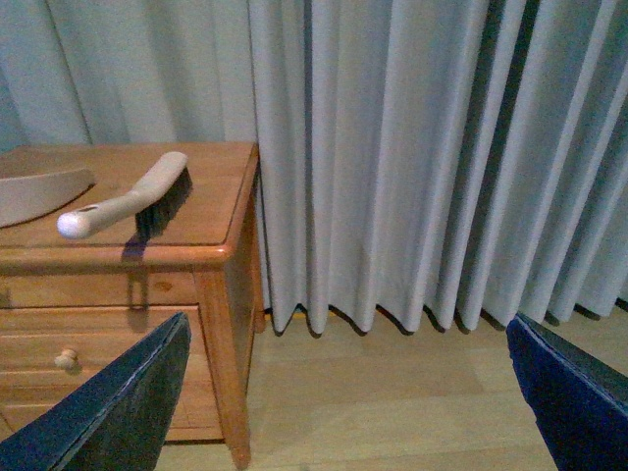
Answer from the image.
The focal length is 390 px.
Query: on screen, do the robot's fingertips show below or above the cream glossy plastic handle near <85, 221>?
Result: Below.
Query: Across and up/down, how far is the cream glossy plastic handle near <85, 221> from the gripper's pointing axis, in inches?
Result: Left by 8.3 in / down by 3.5 in.
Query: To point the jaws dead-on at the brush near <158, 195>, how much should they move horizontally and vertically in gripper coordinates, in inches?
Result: Left by 7.6 in / down by 4.5 in.
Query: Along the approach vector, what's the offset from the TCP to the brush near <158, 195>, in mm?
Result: 349 mm.
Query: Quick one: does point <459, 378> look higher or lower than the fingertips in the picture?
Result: Lower.
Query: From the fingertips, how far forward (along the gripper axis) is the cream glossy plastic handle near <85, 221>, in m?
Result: 0.230 m.
